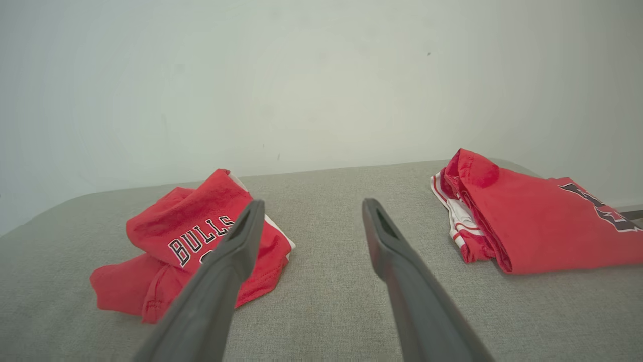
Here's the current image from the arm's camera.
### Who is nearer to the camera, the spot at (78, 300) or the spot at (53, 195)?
spot at (78, 300)

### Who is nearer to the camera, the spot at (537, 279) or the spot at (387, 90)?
spot at (537, 279)

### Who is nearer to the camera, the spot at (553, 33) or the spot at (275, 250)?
spot at (275, 250)

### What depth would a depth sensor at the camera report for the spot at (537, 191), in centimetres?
28.4

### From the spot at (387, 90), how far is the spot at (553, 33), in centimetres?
36.8

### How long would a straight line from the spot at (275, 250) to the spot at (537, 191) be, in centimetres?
31.3

